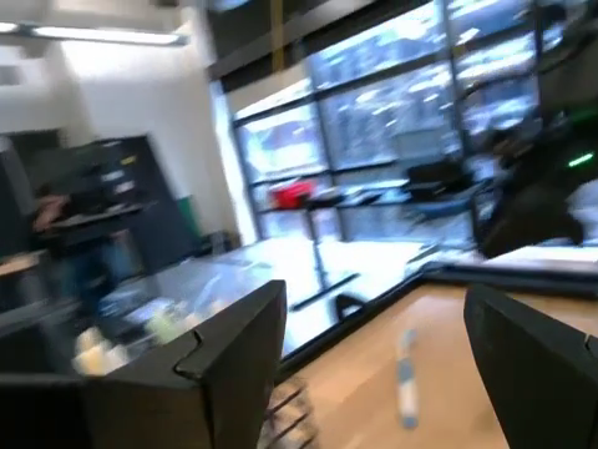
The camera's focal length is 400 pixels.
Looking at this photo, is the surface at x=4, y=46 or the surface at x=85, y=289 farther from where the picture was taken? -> The surface at x=4, y=46.
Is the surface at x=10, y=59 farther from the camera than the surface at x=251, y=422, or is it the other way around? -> The surface at x=10, y=59.
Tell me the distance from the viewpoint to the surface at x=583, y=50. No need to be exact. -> 31 cm.
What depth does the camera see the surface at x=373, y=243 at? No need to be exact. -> 420 cm.
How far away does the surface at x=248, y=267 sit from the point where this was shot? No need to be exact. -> 461 cm.
